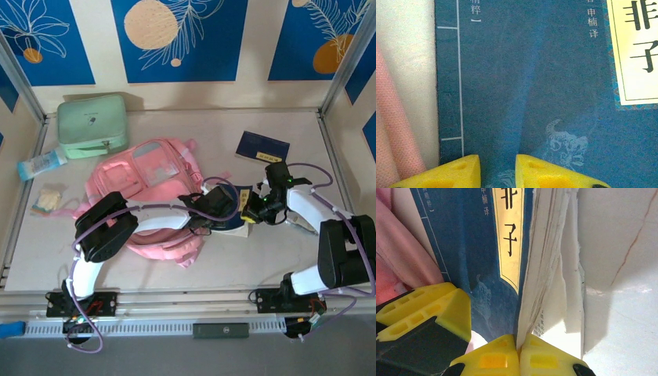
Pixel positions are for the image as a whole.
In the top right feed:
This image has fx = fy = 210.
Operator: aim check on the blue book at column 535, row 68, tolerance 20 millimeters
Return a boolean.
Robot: False
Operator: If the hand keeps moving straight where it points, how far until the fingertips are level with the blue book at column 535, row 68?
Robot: 24 millimeters.
